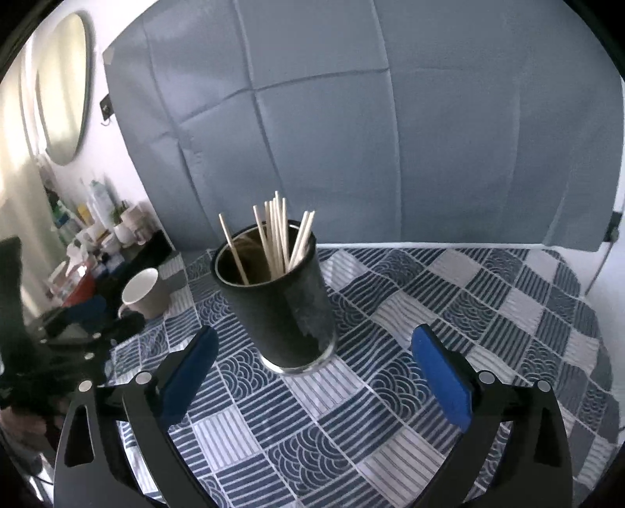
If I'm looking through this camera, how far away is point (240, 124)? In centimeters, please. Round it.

34cm

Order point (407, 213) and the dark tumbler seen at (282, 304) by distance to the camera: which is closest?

The dark tumbler seen at (282, 304)

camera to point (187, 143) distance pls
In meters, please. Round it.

0.38m

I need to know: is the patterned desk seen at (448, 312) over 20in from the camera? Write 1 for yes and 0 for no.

0

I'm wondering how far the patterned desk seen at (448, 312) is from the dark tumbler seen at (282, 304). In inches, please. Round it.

10in

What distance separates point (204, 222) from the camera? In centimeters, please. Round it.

51cm

